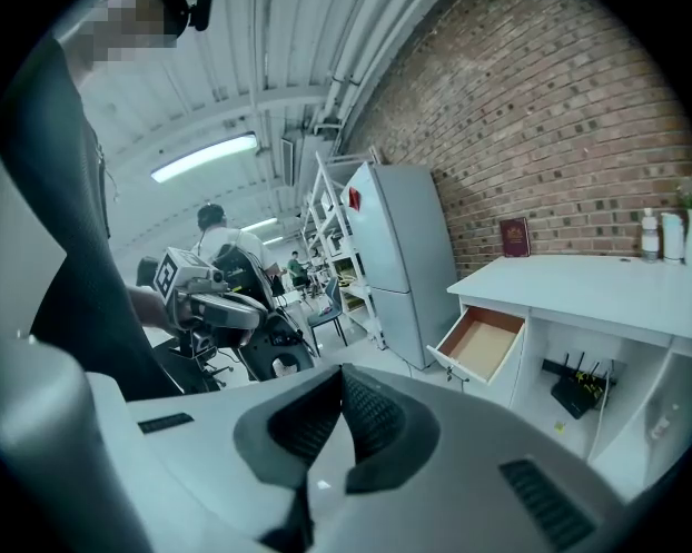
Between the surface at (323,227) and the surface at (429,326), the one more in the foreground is the surface at (429,326).
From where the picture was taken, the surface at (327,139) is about 190 centimetres away.
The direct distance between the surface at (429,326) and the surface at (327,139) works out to 247 centimetres.
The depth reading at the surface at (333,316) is 179 centimetres.
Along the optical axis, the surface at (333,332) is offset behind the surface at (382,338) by 75 centimetres.
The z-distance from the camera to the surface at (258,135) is 168 centimetres.
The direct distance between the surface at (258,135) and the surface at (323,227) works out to 154 centimetres.
